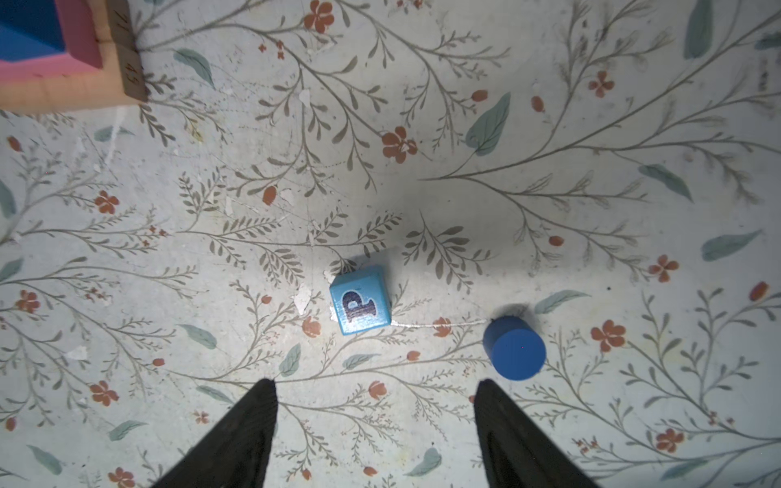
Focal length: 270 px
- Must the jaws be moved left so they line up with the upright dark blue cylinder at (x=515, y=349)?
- Nope.
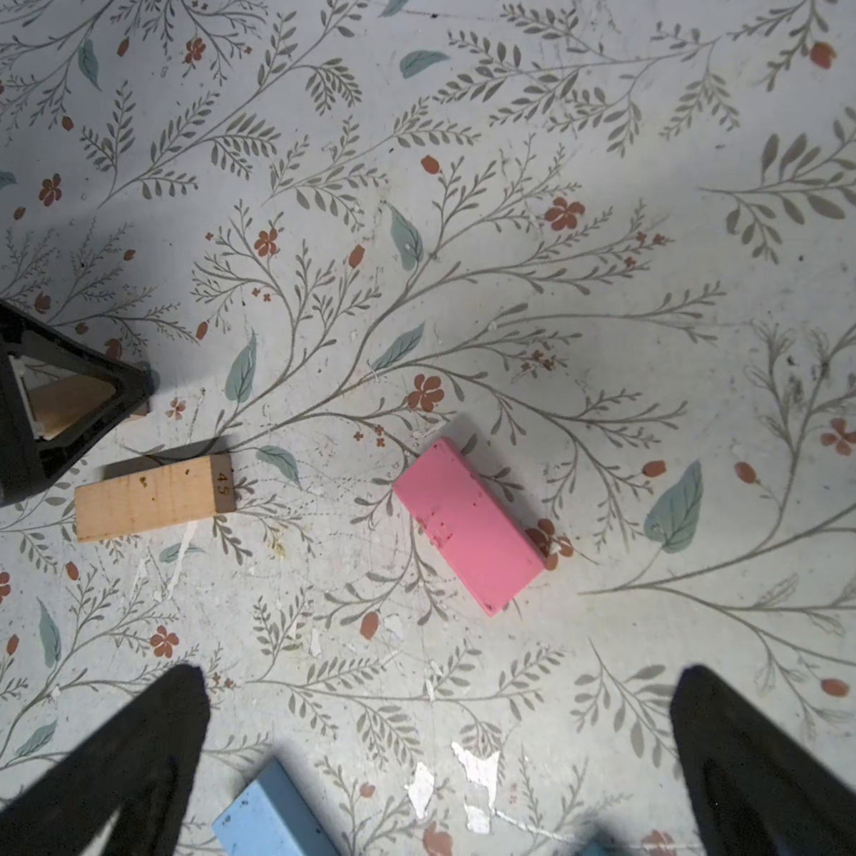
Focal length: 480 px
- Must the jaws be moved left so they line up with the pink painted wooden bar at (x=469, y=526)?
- Nope.
